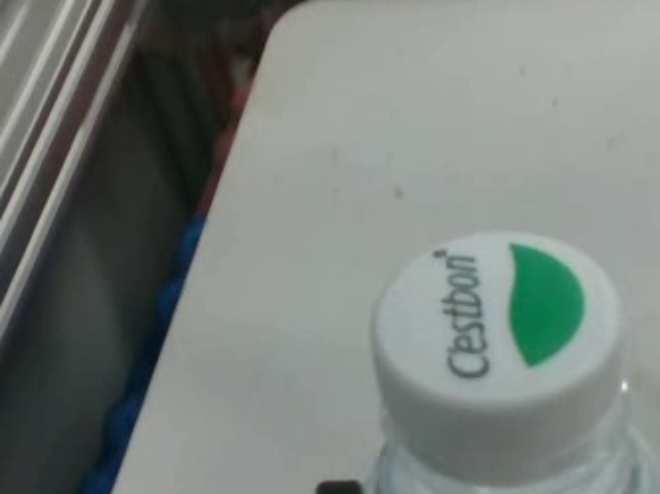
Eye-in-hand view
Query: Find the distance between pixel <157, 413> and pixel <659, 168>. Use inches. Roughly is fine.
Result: Around 10 in, point to point.
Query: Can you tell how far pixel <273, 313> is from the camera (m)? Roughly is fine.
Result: The camera is 0.52 m from pixel <273, 313>.
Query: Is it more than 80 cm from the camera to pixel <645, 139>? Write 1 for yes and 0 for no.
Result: 0
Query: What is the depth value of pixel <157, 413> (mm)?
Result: It's about 497 mm away.
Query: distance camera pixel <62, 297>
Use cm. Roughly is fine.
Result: 83 cm from the camera.
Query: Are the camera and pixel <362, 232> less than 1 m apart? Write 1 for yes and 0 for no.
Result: 1
